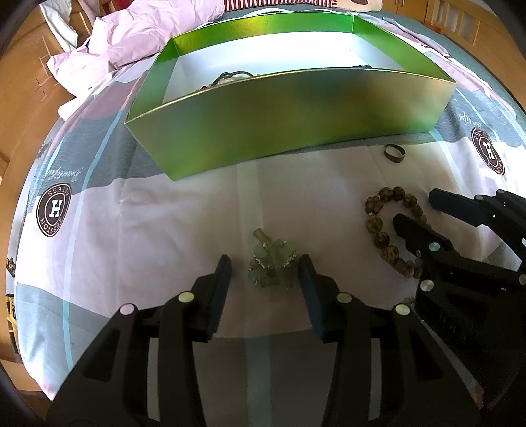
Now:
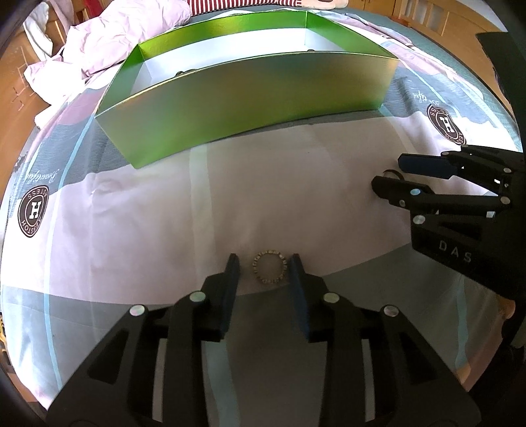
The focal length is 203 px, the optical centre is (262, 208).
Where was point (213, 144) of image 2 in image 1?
[262, 161]
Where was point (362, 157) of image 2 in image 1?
[415, 188]
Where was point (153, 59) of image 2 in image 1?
[189, 55]
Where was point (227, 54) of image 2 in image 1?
[272, 55]
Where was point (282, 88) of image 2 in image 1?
[344, 106]
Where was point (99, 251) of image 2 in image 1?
[130, 268]
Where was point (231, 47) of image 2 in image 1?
[274, 47]
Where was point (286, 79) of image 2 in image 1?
[349, 97]
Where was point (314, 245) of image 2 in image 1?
[366, 283]
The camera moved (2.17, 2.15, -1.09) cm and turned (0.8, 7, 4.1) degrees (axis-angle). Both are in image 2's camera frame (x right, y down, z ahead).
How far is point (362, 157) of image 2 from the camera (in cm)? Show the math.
Match in image 1: (415, 188)
Lens distortion: too large to triangulate
Depth ≈ 15.9 cm
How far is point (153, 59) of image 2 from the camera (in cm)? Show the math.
Match in image 1: (189, 55)
Lens distortion: too large to triangulate
Depth ≈ 21.0 cm
